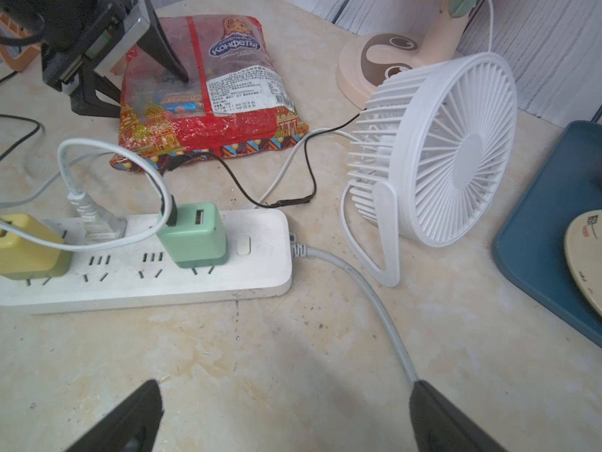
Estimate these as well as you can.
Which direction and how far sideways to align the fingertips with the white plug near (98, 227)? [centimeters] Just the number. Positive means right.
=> -15.0
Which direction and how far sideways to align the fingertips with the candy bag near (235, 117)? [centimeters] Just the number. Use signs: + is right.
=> -5.7
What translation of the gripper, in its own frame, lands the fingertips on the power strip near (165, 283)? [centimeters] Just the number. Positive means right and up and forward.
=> (-9.4, -2.7, 9.3)
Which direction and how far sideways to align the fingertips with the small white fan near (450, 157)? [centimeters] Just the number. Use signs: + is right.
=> 11.4
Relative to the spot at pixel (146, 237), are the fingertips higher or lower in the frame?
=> lower
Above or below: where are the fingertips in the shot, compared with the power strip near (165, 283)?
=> below
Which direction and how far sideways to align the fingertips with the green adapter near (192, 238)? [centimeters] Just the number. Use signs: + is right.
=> -6.5
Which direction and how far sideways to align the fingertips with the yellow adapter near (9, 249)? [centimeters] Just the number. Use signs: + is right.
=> -17.8
